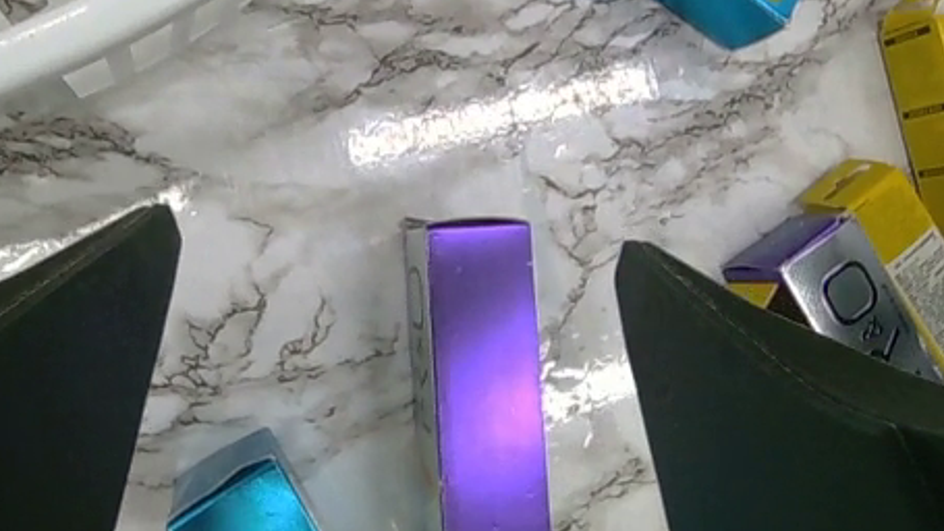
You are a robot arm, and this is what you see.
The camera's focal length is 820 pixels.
Would the yellow carton at pixel 940,59 be cut away before the middle if you cropped the photo bit by bit from its right side? yes
Is a rightward sweep from the image centre the one that risks meeting the yellow carton at pixel 940,59? yes
